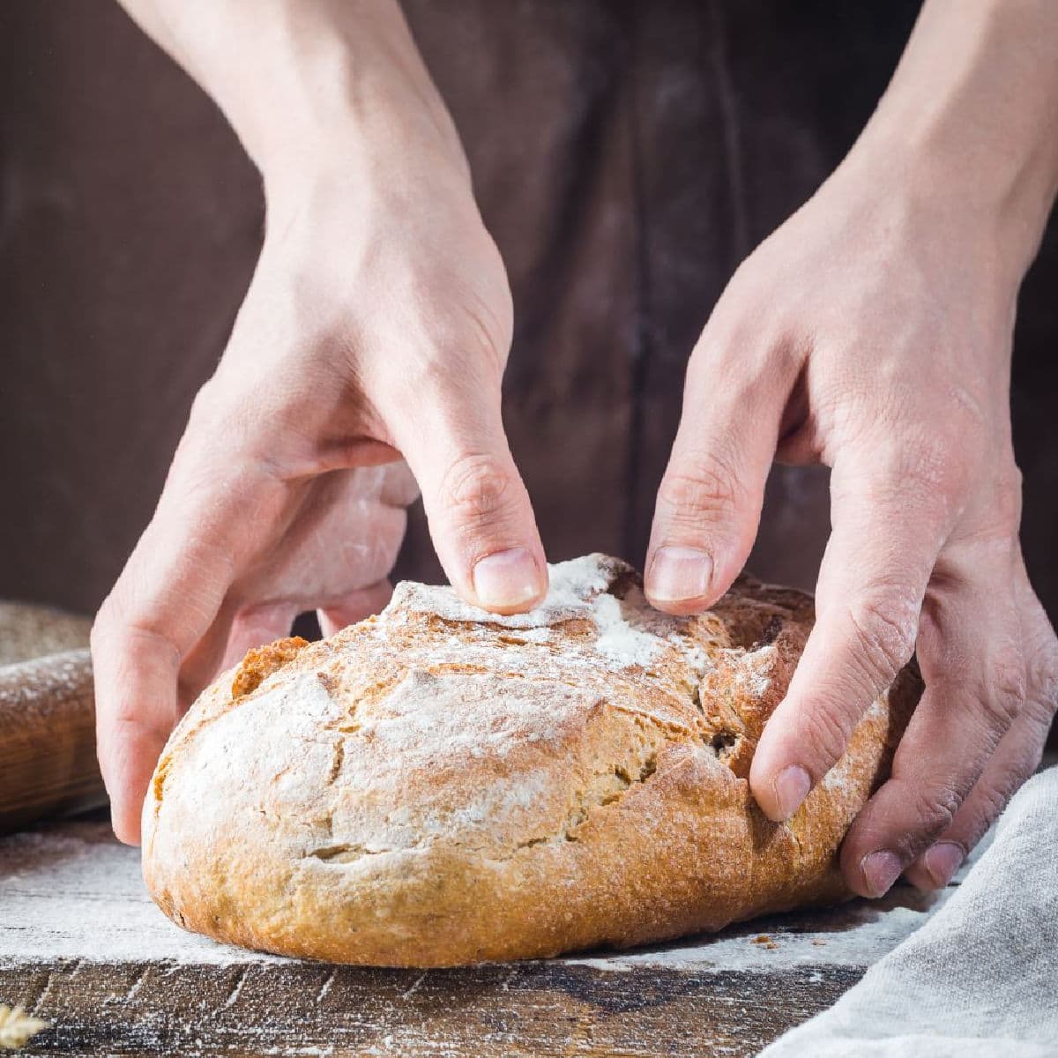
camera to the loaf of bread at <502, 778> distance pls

0.510 meters

